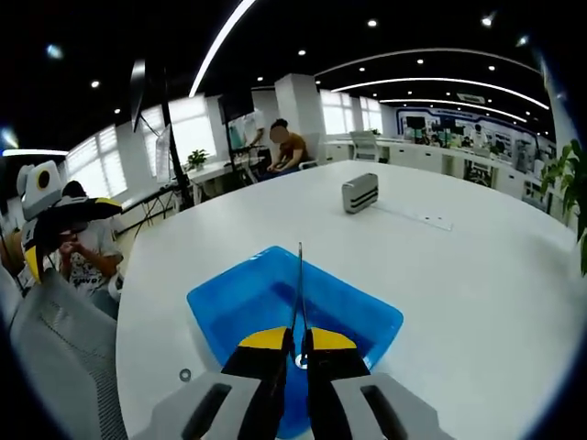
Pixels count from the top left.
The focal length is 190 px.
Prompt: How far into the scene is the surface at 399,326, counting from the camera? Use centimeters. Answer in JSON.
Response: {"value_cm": 11.3}

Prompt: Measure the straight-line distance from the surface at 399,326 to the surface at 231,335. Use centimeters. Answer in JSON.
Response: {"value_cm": 16.1}

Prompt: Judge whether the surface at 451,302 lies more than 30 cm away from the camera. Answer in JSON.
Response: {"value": false}

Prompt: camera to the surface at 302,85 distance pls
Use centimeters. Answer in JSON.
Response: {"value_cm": 312.8}

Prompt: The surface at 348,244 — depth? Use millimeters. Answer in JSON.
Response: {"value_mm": 309}

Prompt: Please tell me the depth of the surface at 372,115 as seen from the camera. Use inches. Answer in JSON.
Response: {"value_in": 210.8}

